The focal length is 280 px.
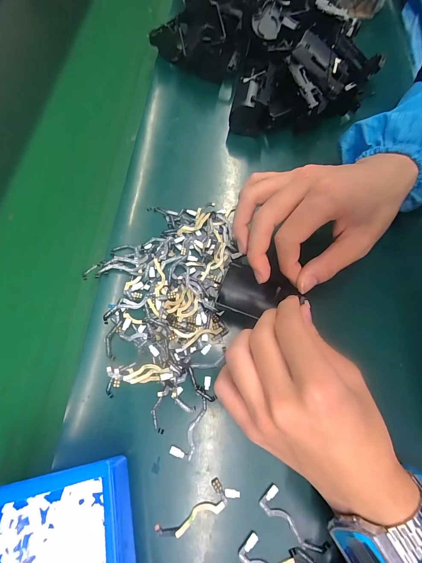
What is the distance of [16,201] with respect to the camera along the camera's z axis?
0.34 meters

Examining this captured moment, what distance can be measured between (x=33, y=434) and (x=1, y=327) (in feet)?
0.34

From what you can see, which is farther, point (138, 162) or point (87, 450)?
point (138, 162)

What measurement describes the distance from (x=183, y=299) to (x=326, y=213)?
14.1cm

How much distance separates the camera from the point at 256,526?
0.667 ft

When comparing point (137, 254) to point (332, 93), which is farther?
point (332, 93)

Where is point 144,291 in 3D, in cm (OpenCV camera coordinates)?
(-6.3, 0.9, 26.3)

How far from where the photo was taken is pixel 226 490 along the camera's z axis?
0.693ft

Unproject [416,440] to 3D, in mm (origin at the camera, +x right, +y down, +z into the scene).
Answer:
(168, 130, 230)

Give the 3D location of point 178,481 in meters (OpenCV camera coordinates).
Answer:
(-0.024, 0.151, 0.212)

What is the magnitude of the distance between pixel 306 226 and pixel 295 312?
63mm

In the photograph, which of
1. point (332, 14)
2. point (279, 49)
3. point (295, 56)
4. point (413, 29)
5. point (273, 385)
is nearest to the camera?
point (273, 385)

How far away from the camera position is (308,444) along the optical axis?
161 mm

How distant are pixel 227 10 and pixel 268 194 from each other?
0.31 metres

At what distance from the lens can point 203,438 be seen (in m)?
0.22

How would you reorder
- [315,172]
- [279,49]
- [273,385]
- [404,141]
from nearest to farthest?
[273,385] < [315,172] < [404,141] < [279,49]

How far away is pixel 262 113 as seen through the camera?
0.32 m

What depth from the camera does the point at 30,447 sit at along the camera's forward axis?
8.56 inches

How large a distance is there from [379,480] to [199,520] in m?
0.13

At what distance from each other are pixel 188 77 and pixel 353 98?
212mm

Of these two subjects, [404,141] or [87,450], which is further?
[404,141]

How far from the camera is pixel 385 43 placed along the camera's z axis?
1.628 ft

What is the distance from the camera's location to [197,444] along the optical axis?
0.728ft
